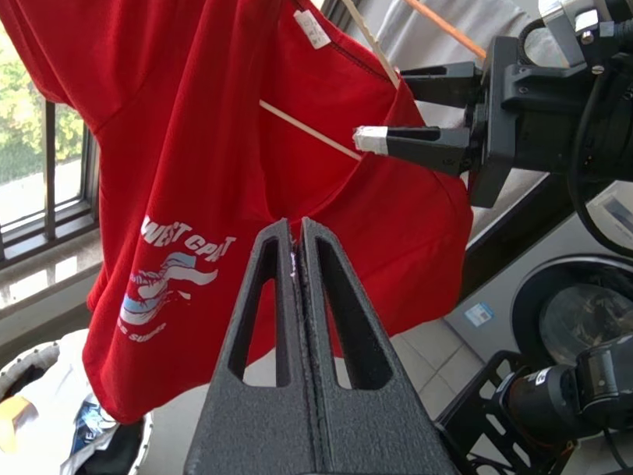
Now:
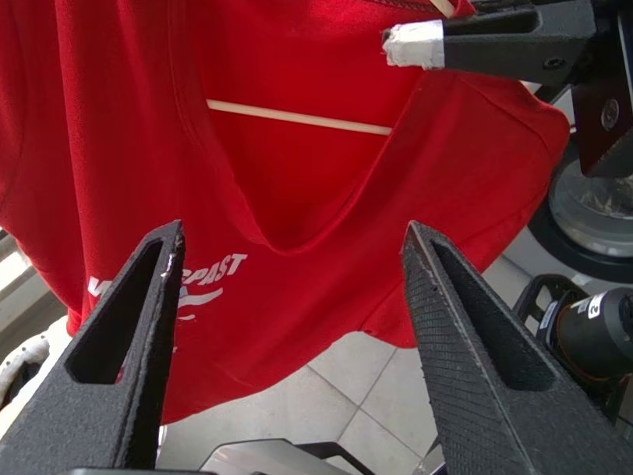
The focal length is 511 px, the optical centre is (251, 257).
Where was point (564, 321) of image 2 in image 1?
[517, 389]
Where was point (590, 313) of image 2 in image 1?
[537, 381]
